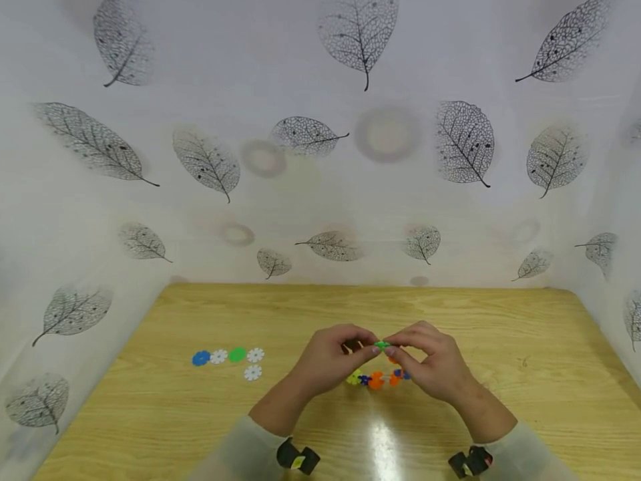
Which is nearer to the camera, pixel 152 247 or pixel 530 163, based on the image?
pixel 530 163

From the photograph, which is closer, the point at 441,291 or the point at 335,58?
the point at 335,58

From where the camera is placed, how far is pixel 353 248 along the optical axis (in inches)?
26.34

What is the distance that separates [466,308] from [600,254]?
0.991 feet

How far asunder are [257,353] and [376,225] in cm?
36.5

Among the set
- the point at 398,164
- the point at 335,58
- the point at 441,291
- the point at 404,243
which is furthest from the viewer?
the point at 441,291

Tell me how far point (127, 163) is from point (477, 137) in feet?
1.89

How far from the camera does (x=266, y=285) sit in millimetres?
783

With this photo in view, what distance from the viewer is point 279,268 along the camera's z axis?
749 mm

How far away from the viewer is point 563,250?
610 mm

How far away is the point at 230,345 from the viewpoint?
26.30 inches

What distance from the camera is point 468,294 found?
27.69 inches

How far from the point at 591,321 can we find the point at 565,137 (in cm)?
46.0

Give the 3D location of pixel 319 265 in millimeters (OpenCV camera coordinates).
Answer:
(-2, 64, 723)

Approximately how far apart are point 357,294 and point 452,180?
0.37m

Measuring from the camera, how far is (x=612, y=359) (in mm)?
552

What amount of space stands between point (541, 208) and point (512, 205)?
0.07m

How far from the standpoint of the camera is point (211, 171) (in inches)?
22.46

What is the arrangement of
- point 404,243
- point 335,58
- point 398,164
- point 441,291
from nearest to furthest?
point 335,58
point 398,164
point 404,243
point 441,291

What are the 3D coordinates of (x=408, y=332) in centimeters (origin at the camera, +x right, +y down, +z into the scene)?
(13.1, 15.2, 45.4)

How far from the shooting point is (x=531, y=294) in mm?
690

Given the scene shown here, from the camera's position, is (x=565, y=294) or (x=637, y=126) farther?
(x=565, y=294)

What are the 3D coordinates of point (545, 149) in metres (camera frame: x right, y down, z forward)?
(0.367, -0.166, 0.470)
